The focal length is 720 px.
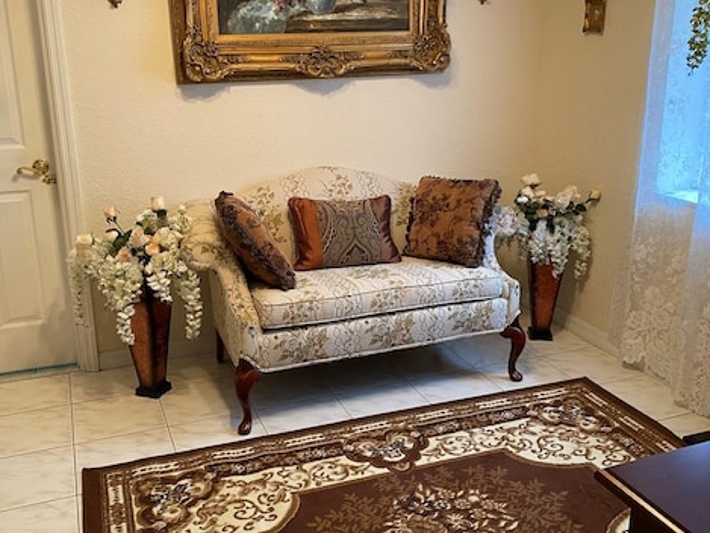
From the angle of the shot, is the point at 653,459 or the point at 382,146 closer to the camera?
the point at 653,459

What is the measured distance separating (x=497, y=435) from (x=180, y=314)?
5.44ft

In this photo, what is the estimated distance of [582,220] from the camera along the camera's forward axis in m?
3.64

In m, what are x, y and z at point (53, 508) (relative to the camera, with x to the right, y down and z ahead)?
(-1.01, 0.81, 2.39)

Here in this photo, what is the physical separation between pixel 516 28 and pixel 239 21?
1519 millimetres

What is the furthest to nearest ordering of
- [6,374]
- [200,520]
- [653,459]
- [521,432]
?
[6,374] > [521,432] > [200,520] > [653,459]

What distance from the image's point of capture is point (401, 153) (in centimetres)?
378

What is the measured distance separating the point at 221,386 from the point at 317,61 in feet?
5.25

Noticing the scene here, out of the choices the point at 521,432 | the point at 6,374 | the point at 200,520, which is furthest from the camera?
the point at 6,374

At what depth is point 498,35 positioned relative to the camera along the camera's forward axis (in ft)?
12.6

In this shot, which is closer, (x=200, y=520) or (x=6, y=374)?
(x=200, y=520)

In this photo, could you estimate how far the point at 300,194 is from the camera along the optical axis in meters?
3.42

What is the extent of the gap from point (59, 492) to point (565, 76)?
3049 mm

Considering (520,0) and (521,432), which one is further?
(520,0)

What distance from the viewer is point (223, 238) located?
10.2 ft

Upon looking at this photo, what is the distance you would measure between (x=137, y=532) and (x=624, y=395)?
2.09m

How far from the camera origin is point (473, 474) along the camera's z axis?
254 centimetres

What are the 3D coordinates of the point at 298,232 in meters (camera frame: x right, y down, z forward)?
(-0.26, -0.16, 3.28)

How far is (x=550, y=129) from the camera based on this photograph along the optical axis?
12.9 ft

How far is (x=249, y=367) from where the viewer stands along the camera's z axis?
2813 millimetres

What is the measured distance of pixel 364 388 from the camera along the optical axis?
3.24 meters

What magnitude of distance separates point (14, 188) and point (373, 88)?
176cm

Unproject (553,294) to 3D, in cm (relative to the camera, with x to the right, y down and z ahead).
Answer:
(102, 14, 369)
